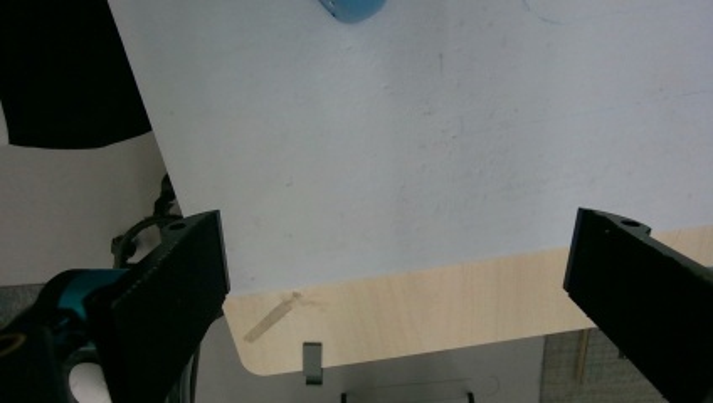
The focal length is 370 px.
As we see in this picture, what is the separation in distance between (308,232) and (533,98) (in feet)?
0.71

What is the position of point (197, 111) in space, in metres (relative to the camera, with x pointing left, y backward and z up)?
(0.125, -0.289, 0.072)

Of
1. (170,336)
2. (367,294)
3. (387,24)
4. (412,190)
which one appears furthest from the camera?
(367,294)

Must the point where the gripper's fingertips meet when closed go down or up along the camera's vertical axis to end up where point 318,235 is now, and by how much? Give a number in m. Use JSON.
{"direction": "down", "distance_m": 0.022}

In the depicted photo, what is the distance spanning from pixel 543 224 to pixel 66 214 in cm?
109.6

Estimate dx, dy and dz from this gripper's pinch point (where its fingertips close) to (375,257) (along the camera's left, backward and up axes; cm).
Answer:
(-1.0, -22.1, -4.2)

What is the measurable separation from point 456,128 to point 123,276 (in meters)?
0.27

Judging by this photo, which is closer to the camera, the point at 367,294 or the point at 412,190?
the point at 412,190

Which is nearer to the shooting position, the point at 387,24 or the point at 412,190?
the point at 387,24

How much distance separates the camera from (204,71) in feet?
0.92

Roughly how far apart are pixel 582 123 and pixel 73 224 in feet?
3.71

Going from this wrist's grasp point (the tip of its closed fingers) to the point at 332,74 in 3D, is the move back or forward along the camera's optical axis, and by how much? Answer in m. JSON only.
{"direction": "forward", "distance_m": 0.170}

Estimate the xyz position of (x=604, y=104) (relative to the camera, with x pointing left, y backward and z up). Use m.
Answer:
(-0.203, -0.294, 0.079)

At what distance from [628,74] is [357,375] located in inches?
42.63

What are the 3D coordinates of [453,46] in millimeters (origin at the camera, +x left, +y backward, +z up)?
(-75, -278, 119)

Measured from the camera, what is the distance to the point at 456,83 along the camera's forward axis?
0.29m

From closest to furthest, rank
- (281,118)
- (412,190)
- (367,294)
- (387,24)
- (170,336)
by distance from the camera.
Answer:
(170,336), (387,24), (281,118), (412,190), (367,294)

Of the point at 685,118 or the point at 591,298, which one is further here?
the point at 685,118

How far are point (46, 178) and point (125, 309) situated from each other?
1.12m

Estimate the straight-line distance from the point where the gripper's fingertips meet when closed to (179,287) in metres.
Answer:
0.06

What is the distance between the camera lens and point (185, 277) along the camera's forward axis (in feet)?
0.26

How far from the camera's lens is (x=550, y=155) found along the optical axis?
1.007 ft

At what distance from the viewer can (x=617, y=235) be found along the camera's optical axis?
82 mm

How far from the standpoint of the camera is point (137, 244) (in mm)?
954

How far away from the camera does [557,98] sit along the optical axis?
0.958ft

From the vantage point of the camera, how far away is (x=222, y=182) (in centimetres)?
30.8

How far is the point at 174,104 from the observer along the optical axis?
0.29 metres
